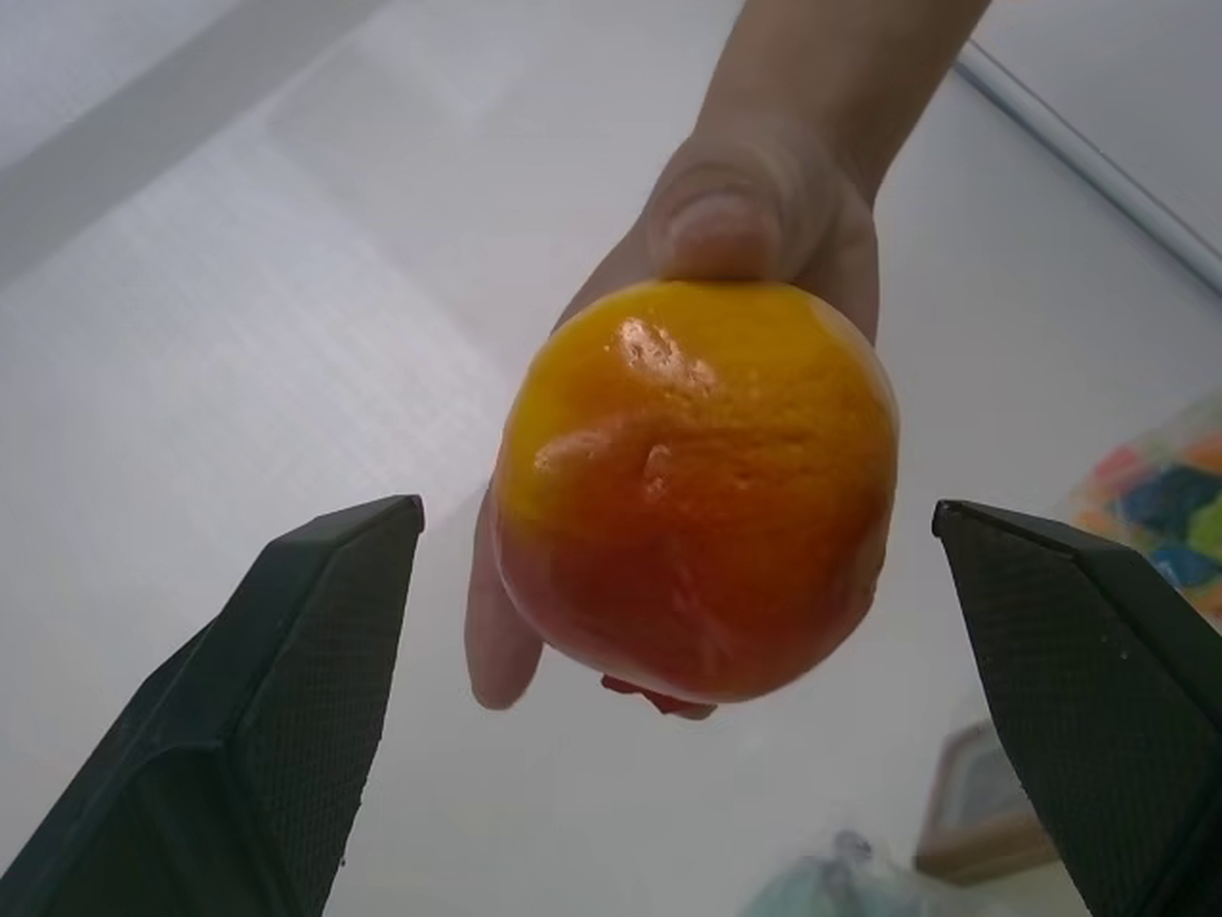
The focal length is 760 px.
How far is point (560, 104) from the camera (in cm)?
57.0
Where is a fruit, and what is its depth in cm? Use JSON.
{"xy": [694, 482], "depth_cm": 9.4}
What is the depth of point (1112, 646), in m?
0.072
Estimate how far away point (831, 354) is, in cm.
10.1
